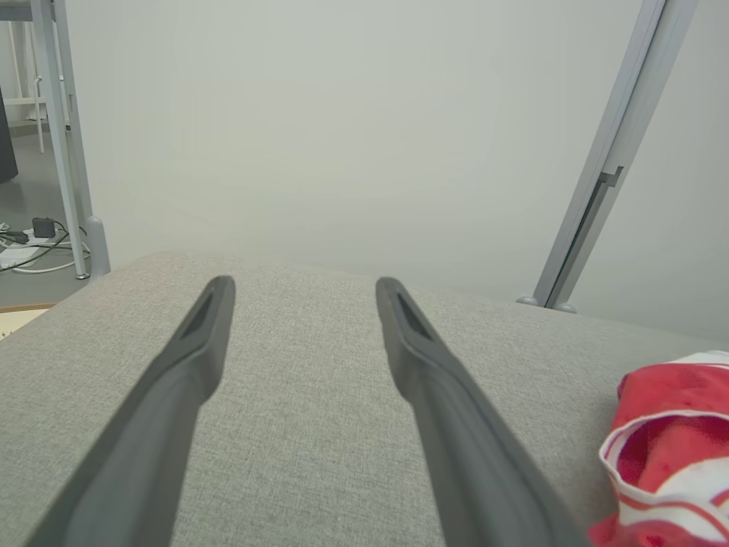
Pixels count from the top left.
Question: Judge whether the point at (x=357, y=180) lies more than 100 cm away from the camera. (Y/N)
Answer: N

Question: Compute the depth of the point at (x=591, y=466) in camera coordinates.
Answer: 25.5 cm

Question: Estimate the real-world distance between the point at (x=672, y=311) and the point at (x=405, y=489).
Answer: 75.0 cm

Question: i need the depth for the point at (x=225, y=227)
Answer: 76.6 cm

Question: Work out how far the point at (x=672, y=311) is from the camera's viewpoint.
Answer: 73.8 cm

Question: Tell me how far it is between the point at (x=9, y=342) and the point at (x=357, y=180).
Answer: 55.8 cm

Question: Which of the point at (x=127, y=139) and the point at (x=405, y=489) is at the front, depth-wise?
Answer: the point at (x=405, y=489)

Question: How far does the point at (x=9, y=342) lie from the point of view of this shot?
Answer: 28.5 cm

